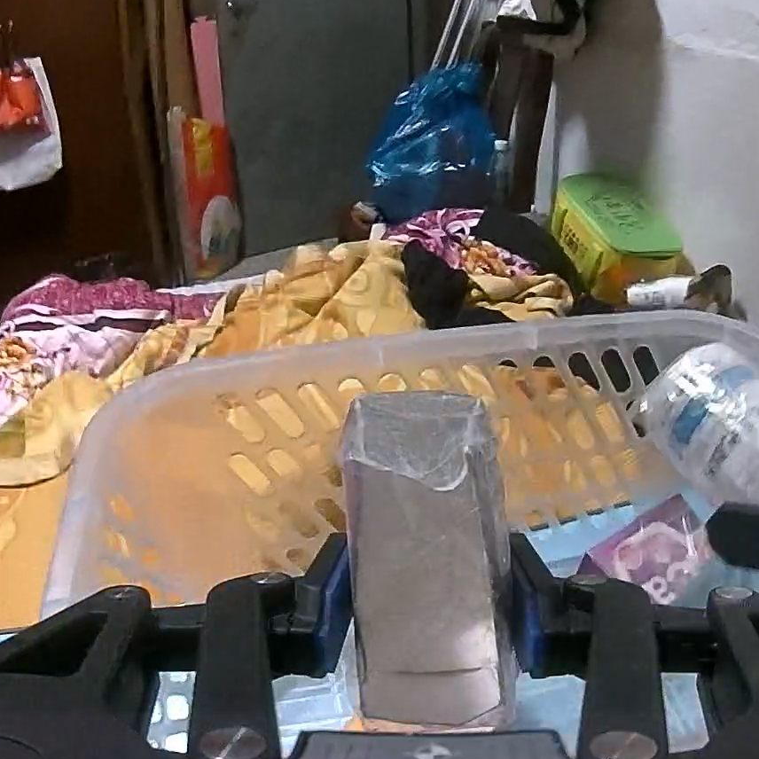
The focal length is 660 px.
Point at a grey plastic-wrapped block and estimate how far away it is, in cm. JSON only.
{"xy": [426, 558], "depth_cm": 12.1}
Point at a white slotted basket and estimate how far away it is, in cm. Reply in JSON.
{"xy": [214, 409], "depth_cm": 24.3}
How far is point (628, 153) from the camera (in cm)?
121.0
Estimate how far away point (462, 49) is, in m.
1.584
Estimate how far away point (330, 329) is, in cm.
103.6
